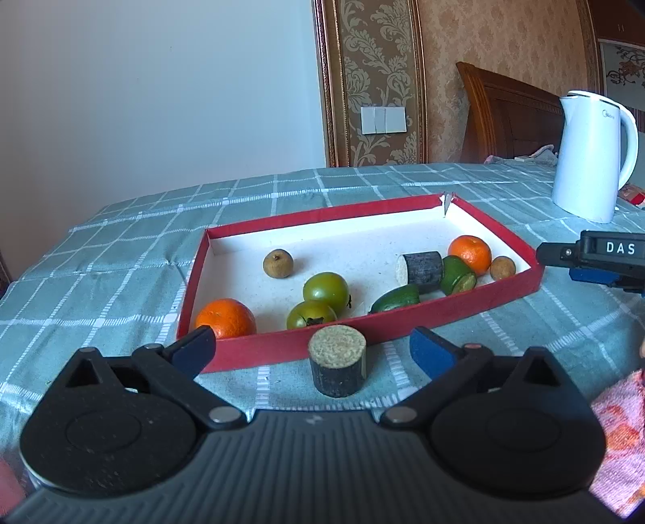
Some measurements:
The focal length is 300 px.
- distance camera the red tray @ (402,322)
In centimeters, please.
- 19.8 cm
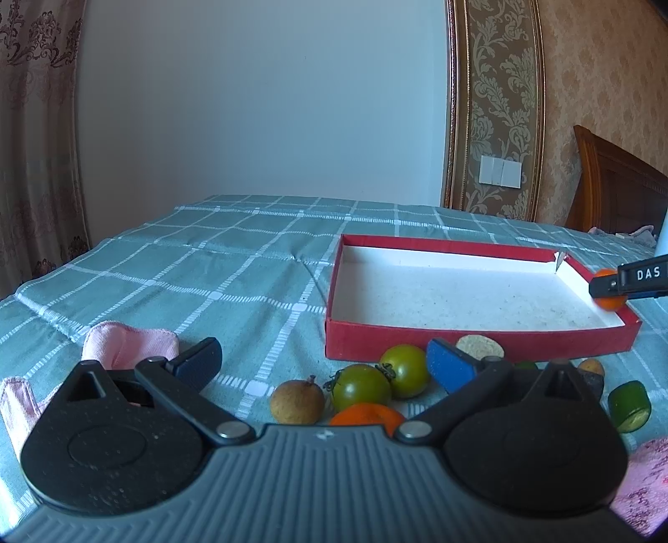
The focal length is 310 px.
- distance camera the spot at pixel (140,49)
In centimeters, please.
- 70.8 cm
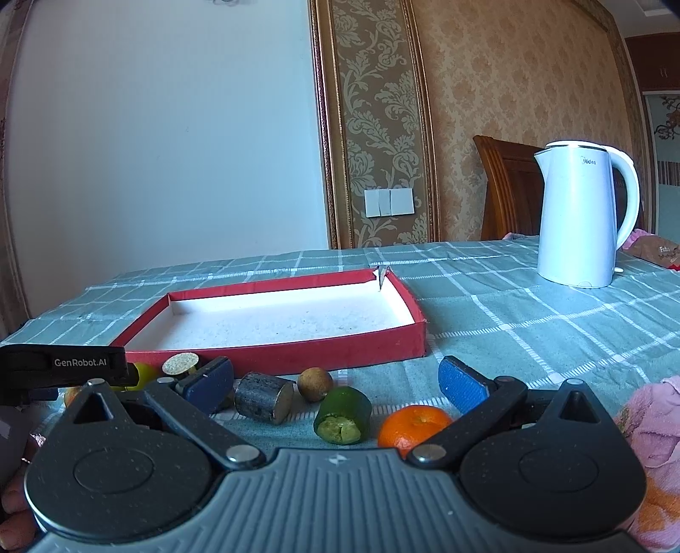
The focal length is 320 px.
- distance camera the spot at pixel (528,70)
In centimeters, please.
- 111.6 cm
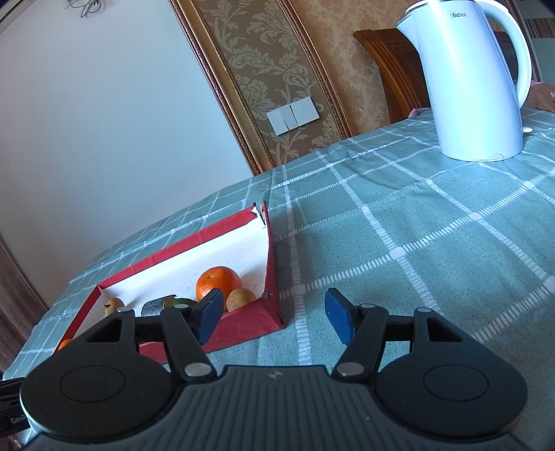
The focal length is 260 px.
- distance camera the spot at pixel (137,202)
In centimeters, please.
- 89.0 cm
